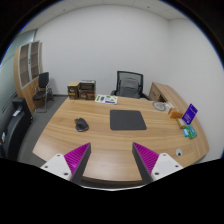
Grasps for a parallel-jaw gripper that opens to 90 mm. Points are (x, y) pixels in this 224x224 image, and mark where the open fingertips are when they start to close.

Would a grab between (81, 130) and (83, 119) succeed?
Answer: No

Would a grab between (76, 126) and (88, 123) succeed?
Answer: Yes

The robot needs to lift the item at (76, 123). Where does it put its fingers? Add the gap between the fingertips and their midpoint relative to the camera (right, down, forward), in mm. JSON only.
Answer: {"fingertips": [[74, 125], [87, 121]], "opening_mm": 89, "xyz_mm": [-202, 78, 543]}

